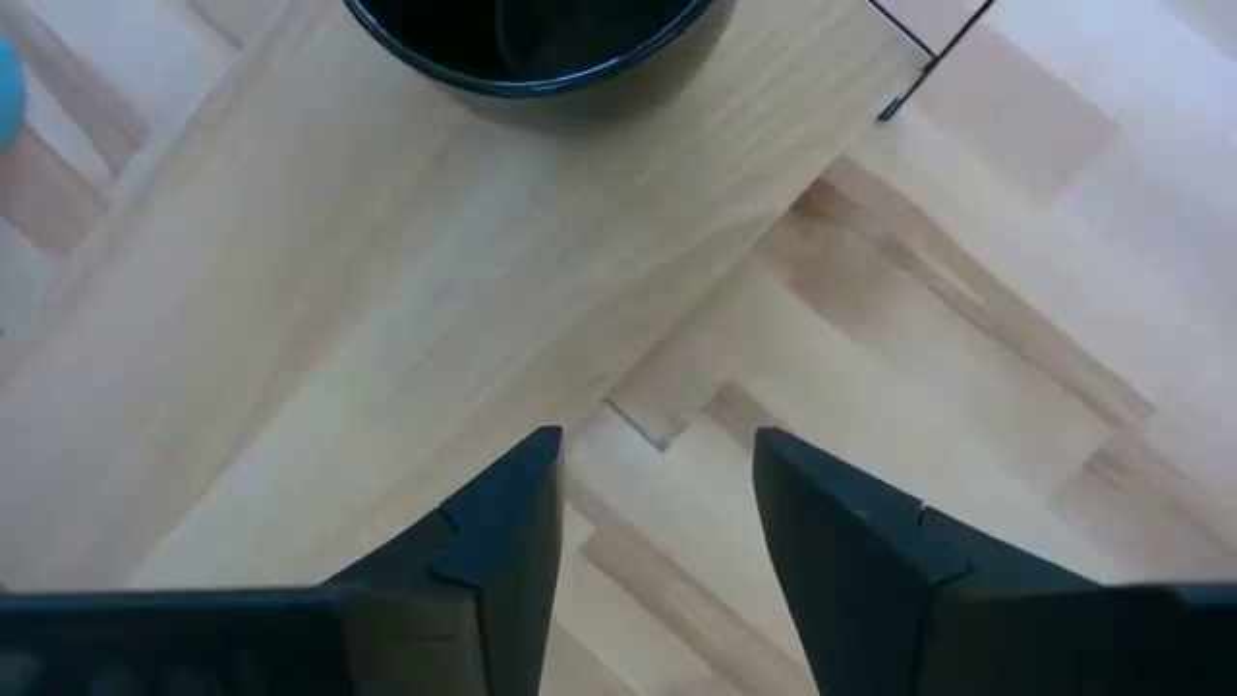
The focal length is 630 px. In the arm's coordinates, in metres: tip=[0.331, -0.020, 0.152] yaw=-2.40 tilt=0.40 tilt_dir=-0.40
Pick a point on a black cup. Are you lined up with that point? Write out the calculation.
Black cup: at (551, 35)
Going straight down, the gripper lands at: (707, 391)
Gap right in the picture ≈ -0.054 m
Gap up in the picture ≈ 0.132 m
Picture right, in the arm's axes = (cos(yaw), sin(yaw)) = (cos(-2.40), sin(-2.40)) = (-0.737, -0.675)
Picture up, in the arm's axes = (-sin(yaw), cos(yaw)) = (0.675, -0.737)
Move = gap right * picture right + gap up * picture up = -0.054 * (-0.737, -0.675) + 0.132 * (0.675, -0.737) = (0.129, -0.061) m
Goal = tip + move = (0.331, -0.020) + (0.129, -0.061) = (0.460, -0.081) m
Distance to move = sqrt(0.129^2 + (-0.061)^2) = 0.143 m
Lined up (within 0.02 m)? 0.143 >= 0.02, so no
